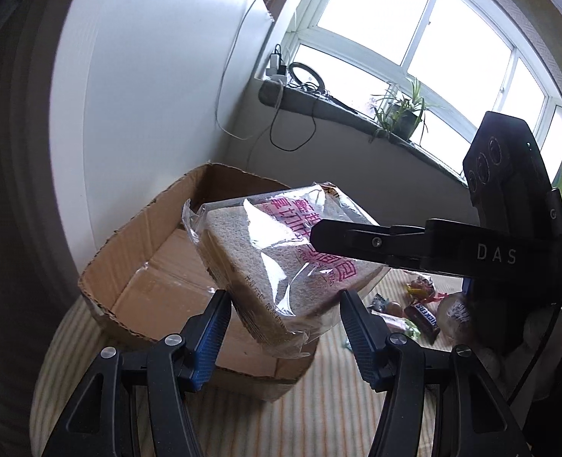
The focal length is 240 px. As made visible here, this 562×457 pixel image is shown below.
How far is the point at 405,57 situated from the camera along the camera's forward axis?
104.4 cm

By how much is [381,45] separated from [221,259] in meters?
1.629

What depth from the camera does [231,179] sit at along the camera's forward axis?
12.95 inches

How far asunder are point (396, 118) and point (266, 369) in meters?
0.751

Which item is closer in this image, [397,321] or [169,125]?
[397,321]

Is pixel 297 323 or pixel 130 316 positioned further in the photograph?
pixel 130 316

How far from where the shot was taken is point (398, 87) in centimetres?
116.8

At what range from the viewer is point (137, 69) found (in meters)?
0.151

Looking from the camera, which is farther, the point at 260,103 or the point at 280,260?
the point at 260,103

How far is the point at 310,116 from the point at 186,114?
1.497ft

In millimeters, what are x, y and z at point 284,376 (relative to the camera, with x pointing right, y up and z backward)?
(2, -107, -147)

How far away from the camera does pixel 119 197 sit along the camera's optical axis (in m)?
0.214

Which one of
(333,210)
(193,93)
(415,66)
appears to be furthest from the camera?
(415,66)

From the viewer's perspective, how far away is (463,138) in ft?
4.222

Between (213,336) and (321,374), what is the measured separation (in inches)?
5.89

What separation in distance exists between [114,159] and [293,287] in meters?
0.209

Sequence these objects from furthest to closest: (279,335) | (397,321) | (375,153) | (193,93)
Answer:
1. (375,153)
2. (193,93)
3. (397,321)
4. (279,335)

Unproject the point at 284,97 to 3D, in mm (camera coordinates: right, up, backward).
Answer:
(10, 400, -636)

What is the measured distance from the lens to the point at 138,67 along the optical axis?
0.150m

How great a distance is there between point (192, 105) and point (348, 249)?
1.132ft

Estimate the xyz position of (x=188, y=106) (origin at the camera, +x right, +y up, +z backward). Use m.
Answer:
(-0.144, 0.191, -0.311)

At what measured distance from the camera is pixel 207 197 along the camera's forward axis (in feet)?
1.119

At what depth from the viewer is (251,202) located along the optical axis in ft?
0.465
